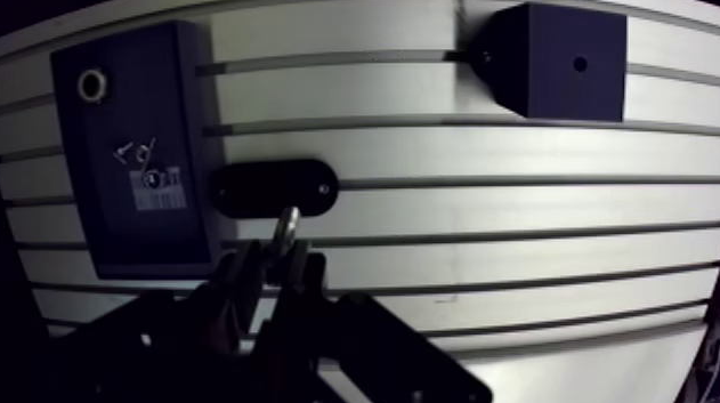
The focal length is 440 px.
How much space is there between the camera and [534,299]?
38.4cm

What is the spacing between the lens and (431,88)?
1.056ft

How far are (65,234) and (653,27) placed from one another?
23.11 inches

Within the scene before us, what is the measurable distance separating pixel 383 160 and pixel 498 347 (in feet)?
0.733

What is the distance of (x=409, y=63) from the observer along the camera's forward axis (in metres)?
0.316

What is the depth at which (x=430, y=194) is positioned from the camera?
0.351m

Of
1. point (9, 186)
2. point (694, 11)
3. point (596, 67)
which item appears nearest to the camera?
point (596, 67)

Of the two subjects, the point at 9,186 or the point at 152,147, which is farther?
the point at 9,186

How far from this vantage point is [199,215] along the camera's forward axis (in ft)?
1.156

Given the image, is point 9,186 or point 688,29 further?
point 9,186

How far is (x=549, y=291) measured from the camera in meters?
0.382

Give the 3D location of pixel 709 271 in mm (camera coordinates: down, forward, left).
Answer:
(75, 374, -397)

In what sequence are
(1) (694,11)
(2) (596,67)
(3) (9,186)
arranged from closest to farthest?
1. (2) (596,67)
2. (1) (694,11)
3. (3) (9,186)

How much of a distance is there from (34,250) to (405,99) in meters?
0.413

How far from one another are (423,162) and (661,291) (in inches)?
12.00

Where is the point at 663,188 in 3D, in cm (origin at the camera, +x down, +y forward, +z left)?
(-1.4, 34.4, -28.9)

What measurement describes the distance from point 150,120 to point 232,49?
0.090m

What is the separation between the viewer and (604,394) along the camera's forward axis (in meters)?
0.419

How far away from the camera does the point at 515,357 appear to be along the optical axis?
1.310 feet

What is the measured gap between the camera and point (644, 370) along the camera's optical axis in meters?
0.408

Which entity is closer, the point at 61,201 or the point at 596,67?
the point at 596,67

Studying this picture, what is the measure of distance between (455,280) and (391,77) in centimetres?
18.3

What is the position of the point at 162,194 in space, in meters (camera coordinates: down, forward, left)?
(-0.007, 0.346, 0.168)
